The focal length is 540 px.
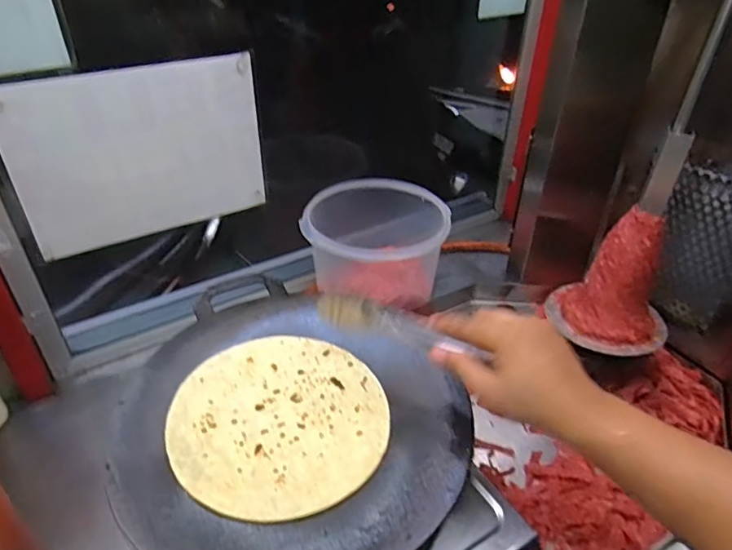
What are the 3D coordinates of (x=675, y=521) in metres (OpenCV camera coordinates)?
(0.221, 0.176, 0.383)

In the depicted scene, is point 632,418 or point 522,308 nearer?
point 632,418

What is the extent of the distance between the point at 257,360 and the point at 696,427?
0.512 metres

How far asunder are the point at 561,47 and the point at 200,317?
539 mm

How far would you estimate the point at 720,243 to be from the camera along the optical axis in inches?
24.31

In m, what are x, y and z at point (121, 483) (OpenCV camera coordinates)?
(-0.210, 0.179, 0.460)

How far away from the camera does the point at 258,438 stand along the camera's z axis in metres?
0.509

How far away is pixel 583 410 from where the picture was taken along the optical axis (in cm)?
40.8

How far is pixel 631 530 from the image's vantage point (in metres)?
0.540

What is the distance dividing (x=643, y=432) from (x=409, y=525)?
0.194m

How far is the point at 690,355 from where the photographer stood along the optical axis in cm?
69.7

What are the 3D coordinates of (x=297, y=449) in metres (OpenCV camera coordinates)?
(-0.064, 0.163, 0.501)

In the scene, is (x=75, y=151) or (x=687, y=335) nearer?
(x=75, y=151)

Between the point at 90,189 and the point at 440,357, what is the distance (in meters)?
0.478

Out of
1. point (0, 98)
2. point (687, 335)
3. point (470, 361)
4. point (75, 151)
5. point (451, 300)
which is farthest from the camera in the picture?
point (451, 300)

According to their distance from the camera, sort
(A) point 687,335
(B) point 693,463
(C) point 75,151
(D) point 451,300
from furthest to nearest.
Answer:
1. (D) point 451,300
2. (A) point 687,335
3. (C) point 75,151
4. (B) point 693,463

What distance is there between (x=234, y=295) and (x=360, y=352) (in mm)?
171

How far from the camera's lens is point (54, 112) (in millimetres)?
594

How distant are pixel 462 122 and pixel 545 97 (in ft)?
6.681

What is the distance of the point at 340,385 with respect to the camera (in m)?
0.559

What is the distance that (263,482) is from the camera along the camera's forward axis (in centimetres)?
47.0

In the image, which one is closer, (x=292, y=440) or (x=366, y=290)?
(x=292, y=440)

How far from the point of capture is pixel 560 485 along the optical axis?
1.915 feet
